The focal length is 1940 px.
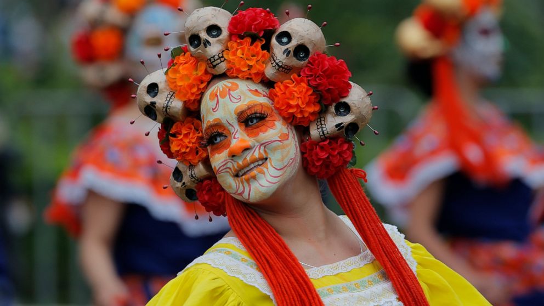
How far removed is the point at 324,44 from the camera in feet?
18.3

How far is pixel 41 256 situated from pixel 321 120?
29.0 ft

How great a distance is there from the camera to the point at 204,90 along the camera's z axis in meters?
5.51

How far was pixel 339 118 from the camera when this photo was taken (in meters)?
5.46

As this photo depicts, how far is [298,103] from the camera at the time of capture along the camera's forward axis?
5371mm

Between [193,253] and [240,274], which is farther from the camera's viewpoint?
[193,253]

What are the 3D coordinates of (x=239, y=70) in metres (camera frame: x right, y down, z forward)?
(-0.09, -0.23, 5.41)

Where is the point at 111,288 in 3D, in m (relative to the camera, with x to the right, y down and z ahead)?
(-0.74, 0.62, 8.90)

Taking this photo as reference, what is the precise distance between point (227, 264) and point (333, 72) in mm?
635

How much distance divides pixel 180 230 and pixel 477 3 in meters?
2.11

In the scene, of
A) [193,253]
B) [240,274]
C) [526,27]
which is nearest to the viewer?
[240,274]

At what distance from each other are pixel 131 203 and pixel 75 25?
36.0 feet

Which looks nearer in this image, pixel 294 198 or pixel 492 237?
pixel 294 198

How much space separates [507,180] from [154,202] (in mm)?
1930

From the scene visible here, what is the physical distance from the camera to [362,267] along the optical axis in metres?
5.56

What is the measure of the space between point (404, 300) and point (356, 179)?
44 cm

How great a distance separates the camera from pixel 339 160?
5523 millimetres

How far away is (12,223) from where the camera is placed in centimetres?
1255

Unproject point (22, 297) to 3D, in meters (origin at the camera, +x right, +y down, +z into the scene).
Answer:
(-1.81, 1.05, 14.11)

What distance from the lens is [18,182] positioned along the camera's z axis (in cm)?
1399

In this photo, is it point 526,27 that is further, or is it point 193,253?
point 526,27

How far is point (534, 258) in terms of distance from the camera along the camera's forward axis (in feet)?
32.8

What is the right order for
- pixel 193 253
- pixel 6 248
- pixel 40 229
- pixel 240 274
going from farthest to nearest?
pixel 40 229
pixel 6 248
pixel 193 253
pixel 240 274
